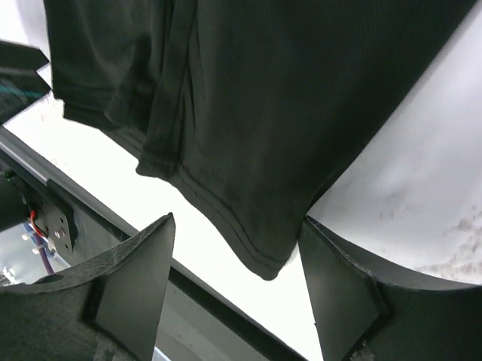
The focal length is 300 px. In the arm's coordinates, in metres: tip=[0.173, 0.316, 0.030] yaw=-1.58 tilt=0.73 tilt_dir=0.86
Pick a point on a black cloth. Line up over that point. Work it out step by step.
Black cloth: at (245, 101)
Going straight down, the gripper lands at: (251, 210)
Gap right in the image ≈ -0.005 m
Gap up in the image ≈ 0.057 m
Image right, in the arm's axes = (cos(yaw), sin(yaw)) = (cos(-1.58), sin(-1.58)) = (-0.009, -1.000)
Image up, in the arm's axes = (-sin(yaw), cos(yaw)) = (1.000, -0.009)
Move = gap right × image right + gap up × image up = -0.005 × (-0.009, -1.000) + 0.057 × (1.000, -0.009) = (0.057, 0.004) m
New position = tip + move = (0.173, 0.316) + (0.057, 0.004) = (0.230, 0.320) m
Distance to move = √(0.057² + 0.004²) = 0.057 m
Already lined up (within 0.02 m)? 0.057 ≥ 0.02, so no
